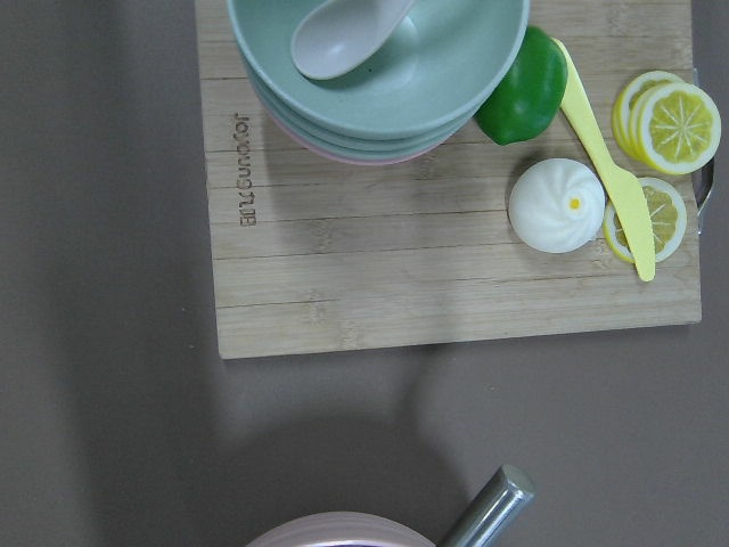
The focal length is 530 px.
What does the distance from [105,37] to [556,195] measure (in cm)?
30.0

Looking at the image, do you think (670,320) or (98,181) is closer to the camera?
(98,181)

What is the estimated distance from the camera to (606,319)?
0.36 m

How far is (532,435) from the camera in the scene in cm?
37.4

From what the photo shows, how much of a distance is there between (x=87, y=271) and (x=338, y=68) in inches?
8.26

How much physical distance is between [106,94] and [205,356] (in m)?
0.18

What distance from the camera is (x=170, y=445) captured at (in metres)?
0.35

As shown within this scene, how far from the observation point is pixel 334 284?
340 mm

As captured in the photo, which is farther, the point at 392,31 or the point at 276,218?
the point at 276,218

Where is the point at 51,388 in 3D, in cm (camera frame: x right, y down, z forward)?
(-20.5, 7.6, 34.3)

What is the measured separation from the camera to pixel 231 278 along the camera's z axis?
1.095 ft

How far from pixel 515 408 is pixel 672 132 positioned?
21.2cm

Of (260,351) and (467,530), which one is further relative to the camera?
(260,351)

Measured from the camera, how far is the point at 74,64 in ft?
1.10

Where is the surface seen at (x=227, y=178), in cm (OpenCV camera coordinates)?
(-8.7, -5.9, 33.0)

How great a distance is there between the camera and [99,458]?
0.35 metres

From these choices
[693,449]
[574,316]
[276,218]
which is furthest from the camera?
[693,449]

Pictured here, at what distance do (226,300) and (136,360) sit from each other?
7.6cm

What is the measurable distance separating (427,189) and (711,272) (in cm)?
22.0

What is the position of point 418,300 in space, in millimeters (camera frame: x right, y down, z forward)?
(35, 19, 346)

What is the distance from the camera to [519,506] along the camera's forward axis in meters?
0.24

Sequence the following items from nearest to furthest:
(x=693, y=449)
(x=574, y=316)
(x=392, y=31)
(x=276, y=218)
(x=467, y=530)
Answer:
(x=467, y=530)
(x=392, y=31)
(x=276, y=218)
(x=574, y=316)
(x=693, y=449)

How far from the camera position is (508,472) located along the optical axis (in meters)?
0.24
